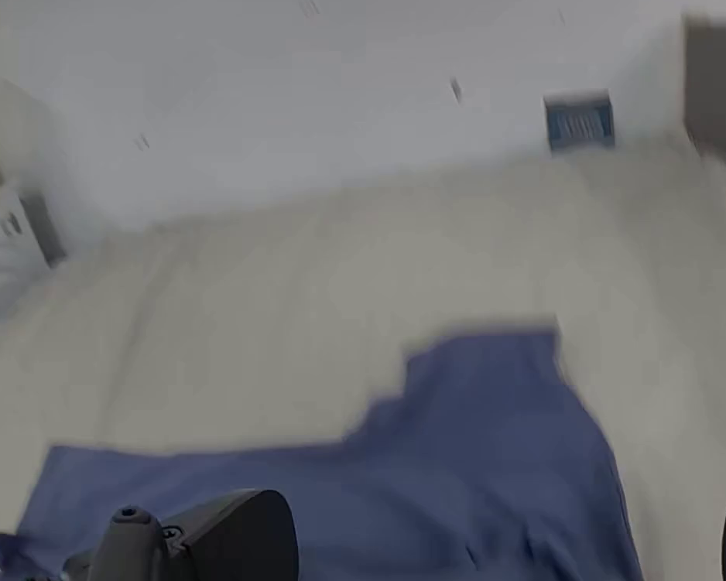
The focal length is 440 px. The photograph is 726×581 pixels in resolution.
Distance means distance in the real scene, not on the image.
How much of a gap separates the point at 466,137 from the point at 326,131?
1.219ft

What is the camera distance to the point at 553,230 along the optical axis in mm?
581

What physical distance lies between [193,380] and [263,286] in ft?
0.673

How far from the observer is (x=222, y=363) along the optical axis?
0.554 meters

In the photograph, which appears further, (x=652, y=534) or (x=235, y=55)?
(x=235, y=55)

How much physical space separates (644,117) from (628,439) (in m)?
0.998

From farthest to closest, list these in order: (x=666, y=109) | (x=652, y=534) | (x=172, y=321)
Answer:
(x=666, y=109)
(x=172, y=321)
(x=652, y=534)

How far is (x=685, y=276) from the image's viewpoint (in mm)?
403

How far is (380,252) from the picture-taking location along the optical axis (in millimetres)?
685

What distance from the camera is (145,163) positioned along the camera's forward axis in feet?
4.267

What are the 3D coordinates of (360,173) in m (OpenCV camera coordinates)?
(-0.017, -0.313, 1.179)

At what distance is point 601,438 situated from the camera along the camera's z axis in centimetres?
28.9

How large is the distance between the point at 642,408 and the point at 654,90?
3.237ft

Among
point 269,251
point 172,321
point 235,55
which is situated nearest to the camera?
point 172,321

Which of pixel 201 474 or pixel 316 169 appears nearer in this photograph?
pixel 201 474

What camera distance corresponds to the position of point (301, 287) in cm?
66.2

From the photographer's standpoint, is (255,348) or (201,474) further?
(255,348)

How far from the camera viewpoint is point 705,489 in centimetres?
22.6

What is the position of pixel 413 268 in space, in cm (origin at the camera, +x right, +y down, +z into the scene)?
(7.0, -3.1, 61.1)

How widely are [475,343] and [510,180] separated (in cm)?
52.7

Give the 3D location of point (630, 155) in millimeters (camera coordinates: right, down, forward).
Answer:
(564, -304, 798)

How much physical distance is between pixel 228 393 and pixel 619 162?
82.8 cm

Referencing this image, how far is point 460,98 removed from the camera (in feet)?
3.357
